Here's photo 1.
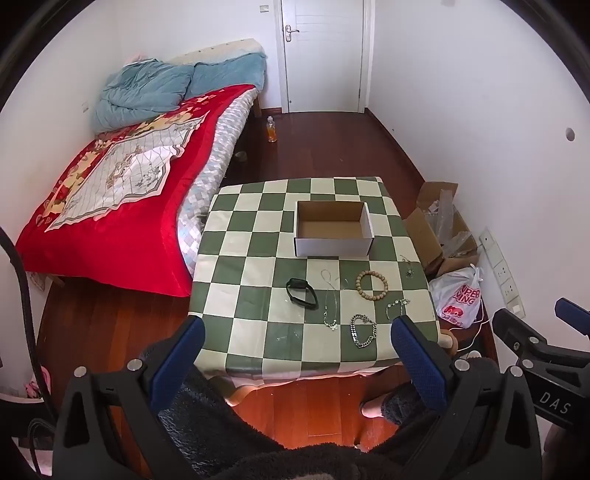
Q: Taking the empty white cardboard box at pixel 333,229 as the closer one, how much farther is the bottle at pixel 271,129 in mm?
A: 1092 mm
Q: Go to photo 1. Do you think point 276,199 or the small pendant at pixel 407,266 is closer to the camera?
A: The small pendant at pixel 407,266
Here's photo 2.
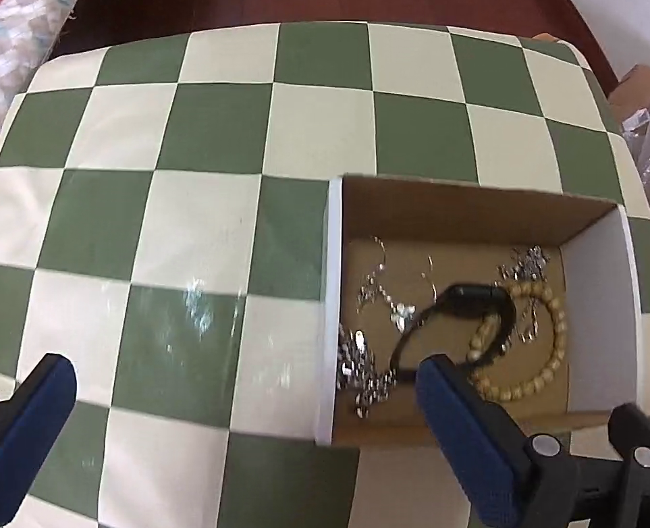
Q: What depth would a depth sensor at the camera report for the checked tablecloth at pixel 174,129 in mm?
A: 271 mm
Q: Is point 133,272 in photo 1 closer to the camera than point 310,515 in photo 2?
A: No
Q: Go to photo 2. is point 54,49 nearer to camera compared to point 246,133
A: No
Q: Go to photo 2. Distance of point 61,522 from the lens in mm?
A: 188 mm
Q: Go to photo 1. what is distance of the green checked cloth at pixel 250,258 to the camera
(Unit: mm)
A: 549 mm
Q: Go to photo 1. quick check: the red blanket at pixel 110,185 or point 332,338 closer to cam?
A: Point 332,338
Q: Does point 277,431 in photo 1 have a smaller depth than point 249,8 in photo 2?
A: Yes
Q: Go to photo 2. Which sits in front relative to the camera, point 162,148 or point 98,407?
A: Point 98,407
